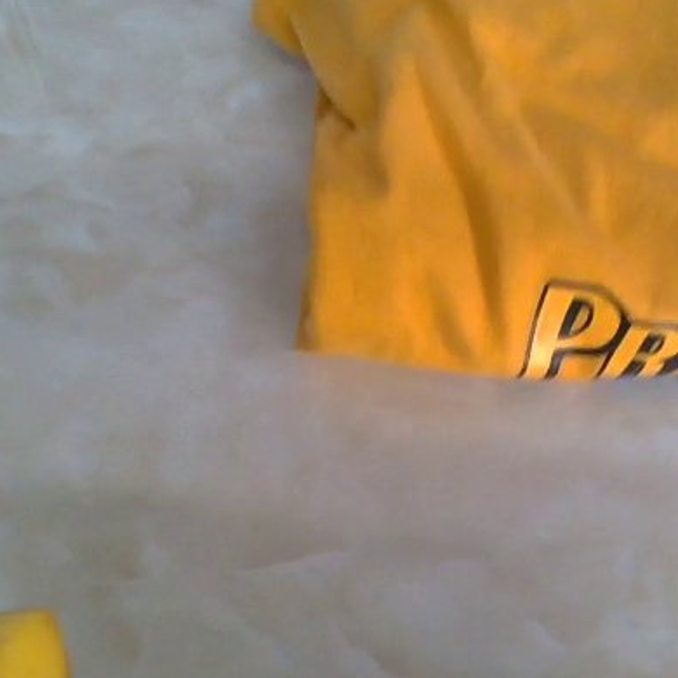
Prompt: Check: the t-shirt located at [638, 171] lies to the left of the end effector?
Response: Nope

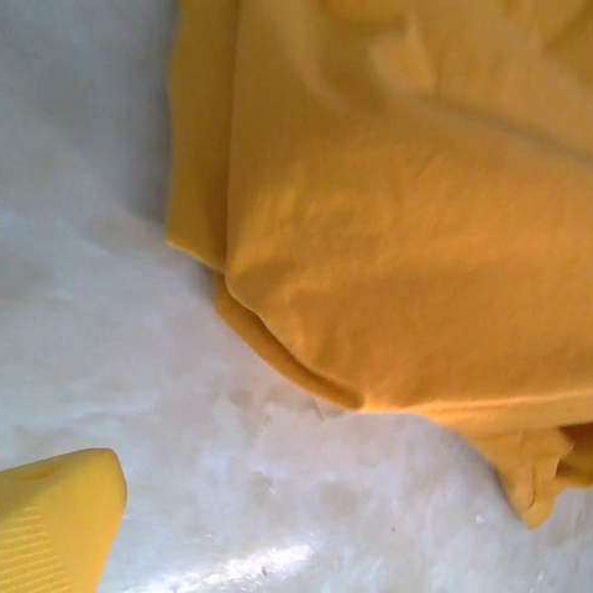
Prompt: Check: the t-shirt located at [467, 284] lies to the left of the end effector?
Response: Nope

